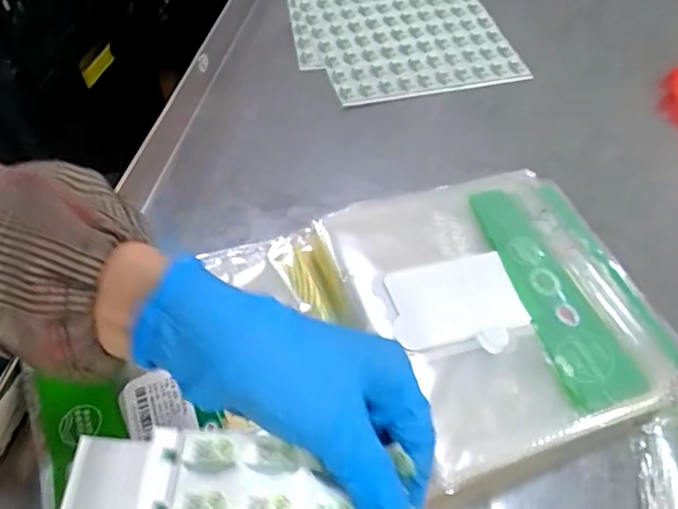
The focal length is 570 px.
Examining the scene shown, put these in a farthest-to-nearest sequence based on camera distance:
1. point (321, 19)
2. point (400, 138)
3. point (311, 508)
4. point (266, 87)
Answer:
point (321, 19), point (266, 87), point (400, 138), point (311, 508)

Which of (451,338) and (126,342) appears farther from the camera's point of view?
(451,338)

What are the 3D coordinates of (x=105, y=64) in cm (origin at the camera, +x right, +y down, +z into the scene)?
(-43.4, -35.4, 106.6)

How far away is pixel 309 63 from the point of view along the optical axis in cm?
60.3

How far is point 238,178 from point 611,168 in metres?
0.35

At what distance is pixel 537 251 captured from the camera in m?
0.44

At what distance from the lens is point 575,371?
0.38m

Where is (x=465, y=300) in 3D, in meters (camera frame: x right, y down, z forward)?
(0.089, 0.032, 0.402)

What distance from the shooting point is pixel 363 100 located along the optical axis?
56.4 cm

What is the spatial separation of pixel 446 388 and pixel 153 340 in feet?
0.63

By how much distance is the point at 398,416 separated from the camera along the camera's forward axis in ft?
0.82

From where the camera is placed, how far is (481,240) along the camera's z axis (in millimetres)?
437

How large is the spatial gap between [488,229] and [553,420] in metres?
0.15

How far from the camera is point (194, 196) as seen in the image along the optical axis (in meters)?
0.49

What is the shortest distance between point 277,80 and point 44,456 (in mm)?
401

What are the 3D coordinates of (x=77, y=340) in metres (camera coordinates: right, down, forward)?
(-0.115, 0.038, 0.255)

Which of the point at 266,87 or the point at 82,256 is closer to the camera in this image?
the point at 82,256

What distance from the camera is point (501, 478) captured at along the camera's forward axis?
362 millimetres

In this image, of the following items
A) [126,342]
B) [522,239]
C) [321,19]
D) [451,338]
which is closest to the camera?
[126,342]

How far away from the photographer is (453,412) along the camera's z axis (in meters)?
0.35

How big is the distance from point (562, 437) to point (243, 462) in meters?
0.21

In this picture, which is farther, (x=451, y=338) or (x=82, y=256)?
(x=451, y=338)

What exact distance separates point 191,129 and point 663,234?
446 mm
